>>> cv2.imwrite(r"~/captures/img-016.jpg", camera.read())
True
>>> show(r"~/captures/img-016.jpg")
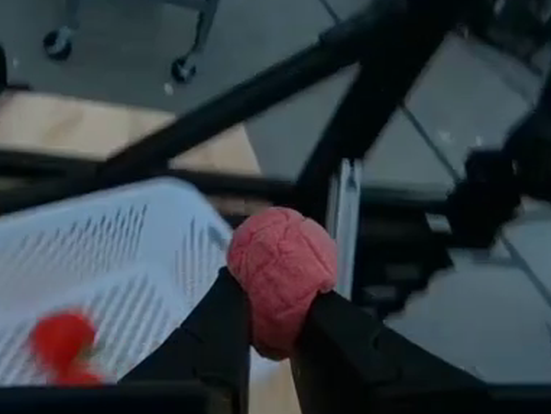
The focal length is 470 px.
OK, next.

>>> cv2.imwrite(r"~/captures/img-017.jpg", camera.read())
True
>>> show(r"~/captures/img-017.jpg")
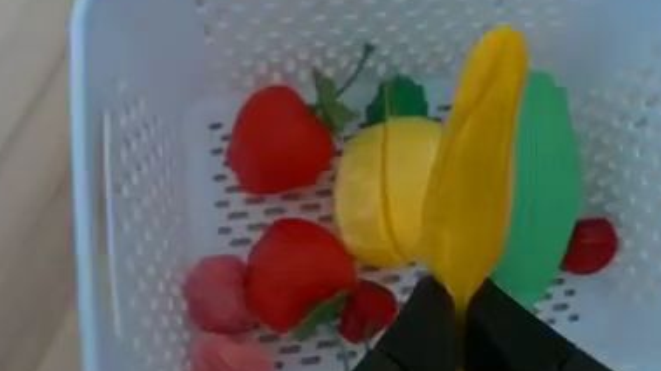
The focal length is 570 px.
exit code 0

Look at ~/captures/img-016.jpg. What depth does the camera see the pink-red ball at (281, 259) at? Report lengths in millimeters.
88 millimetres.

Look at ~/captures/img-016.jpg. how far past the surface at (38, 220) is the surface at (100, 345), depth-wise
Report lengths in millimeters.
47 millimetres.

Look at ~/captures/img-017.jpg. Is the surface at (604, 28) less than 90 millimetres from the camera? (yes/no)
No.

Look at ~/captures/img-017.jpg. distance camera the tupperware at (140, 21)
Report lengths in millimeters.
196 millimetres.

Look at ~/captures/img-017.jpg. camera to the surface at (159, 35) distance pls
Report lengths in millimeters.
206 millimetres.

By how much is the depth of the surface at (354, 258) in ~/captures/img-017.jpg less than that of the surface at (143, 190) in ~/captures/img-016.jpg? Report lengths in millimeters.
114 millimetres.

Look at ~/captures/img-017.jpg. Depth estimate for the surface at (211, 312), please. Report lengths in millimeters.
214 millimetres.

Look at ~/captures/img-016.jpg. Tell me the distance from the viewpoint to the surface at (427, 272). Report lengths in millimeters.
577 millimetres.

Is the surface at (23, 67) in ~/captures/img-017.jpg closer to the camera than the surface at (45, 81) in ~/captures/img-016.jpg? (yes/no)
Yes.

